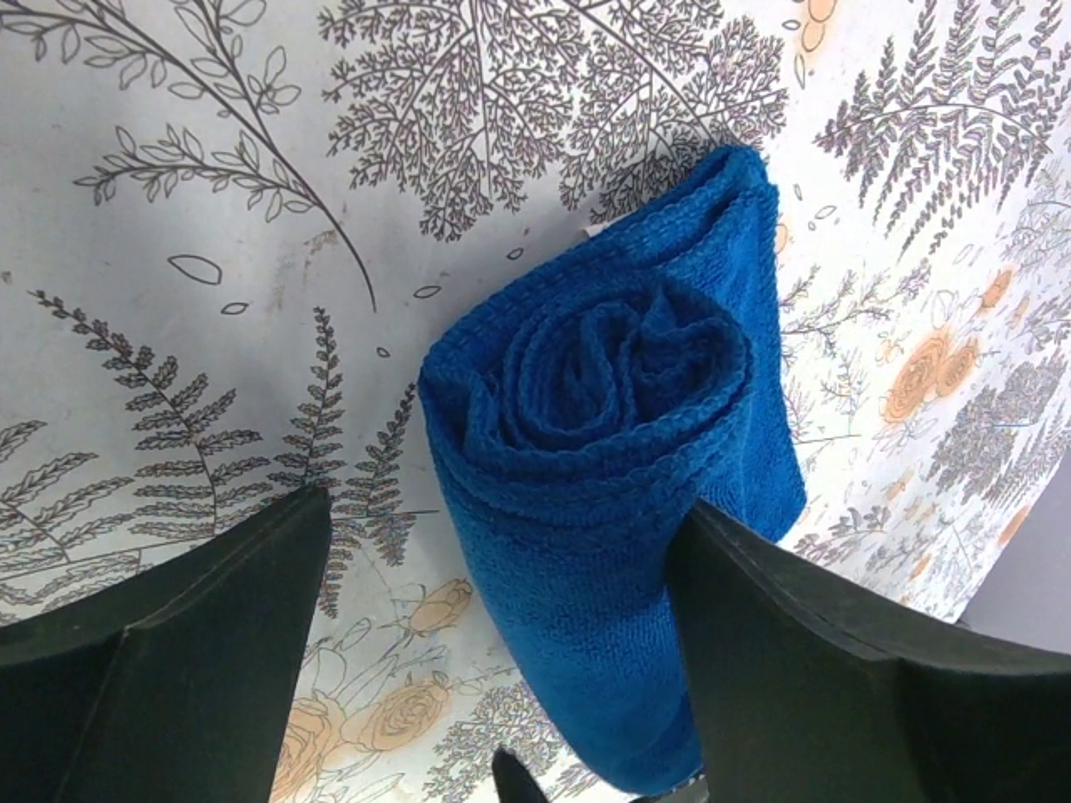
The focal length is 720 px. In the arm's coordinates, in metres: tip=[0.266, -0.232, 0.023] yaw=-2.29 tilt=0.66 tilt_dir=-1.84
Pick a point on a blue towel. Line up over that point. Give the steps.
Blue towel: pixel (606, 410)
Spot straight below the gripper: (491, 503)
Offset right in the image ~ 0.016 m
Offset up in the image ~ 0.024 m
Image right, in the arm's axes = (cos(yaw), sin(yaw)) = (cos(-2.29), sin(-2.29)) = (-0.659, -0.752)
Image up, in the arm's axes = (-sin(yaw), cos(yaw)) = (0.752, -0.659)
Move = offset right * image right + offset up * image up = 0.016 * (-0.659, -0.752) + 0.024 * (0.752, -0.659) = (0.008, -0.028) m
Target = tip + move = (0.266, -0.232) + (0.008, -0.028) = (0.274, -0.260) m
Distance to move = sqrt(0.008**2 + (-0.028)**2) = 0.029 m
Already lined up (within 0.02 m)? 0.029 >= 0.02, so no
